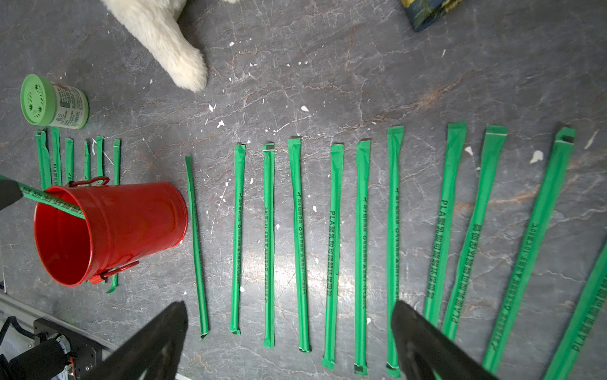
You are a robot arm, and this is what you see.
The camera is 23.5 centimetres above the tabletop.
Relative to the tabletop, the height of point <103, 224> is 10.3 centimetres.
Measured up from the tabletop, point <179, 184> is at 0.0 centimetres.
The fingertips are 14.9 centimetres off the tabletop.
